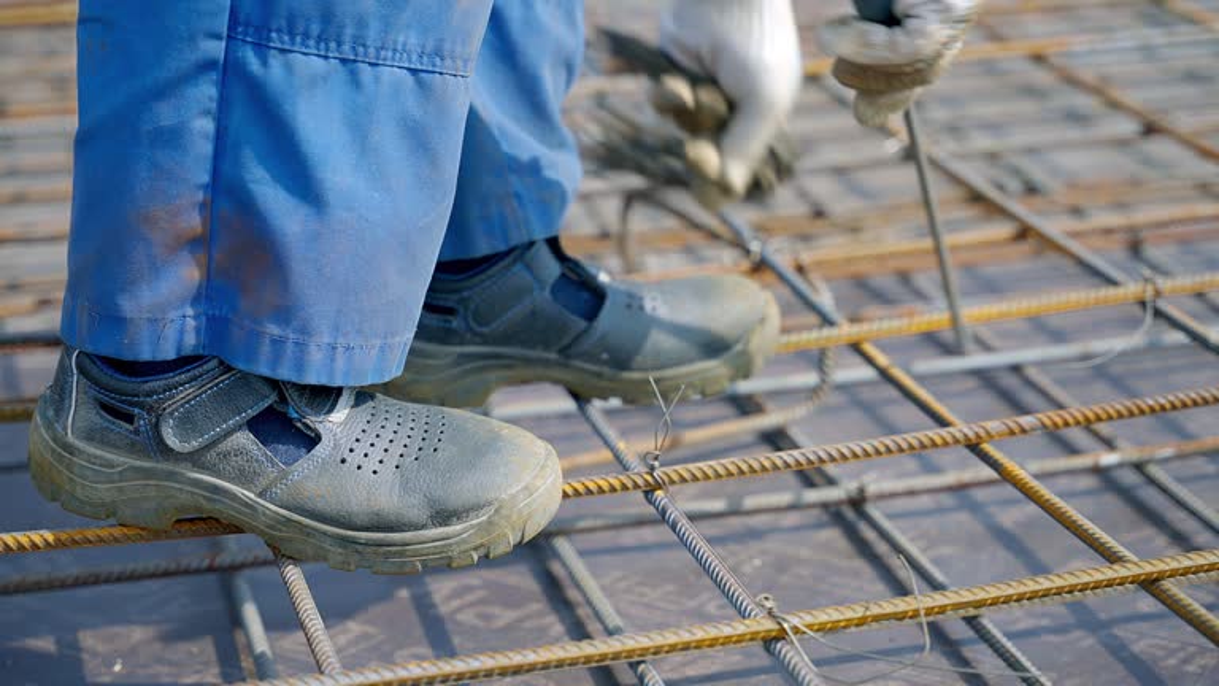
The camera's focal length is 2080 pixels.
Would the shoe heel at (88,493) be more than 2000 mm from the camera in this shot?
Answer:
nope
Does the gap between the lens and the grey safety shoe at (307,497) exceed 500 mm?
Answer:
yep
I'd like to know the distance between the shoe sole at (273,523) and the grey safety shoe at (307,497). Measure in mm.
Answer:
24 mm
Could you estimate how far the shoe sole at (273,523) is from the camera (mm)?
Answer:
1134 mm
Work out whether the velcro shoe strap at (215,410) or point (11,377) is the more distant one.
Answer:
point (11,377)
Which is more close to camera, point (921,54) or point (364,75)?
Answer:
point (364,75)
